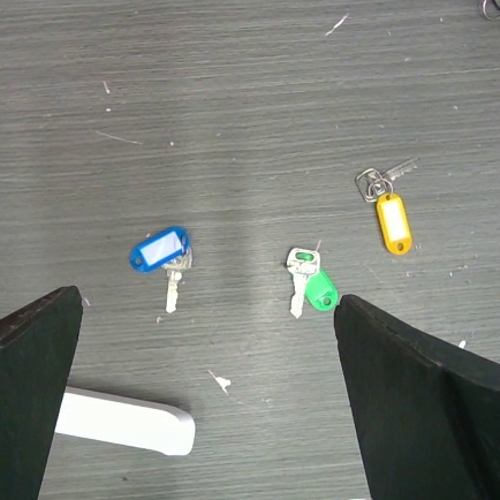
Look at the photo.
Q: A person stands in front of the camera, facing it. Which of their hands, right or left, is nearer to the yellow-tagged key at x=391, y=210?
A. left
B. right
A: A. left
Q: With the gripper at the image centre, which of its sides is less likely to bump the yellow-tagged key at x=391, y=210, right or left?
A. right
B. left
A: B. left
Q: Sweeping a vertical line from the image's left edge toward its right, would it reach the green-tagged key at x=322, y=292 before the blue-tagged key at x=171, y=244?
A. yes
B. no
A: B. no
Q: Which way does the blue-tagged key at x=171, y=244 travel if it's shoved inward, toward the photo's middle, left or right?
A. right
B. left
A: A. right
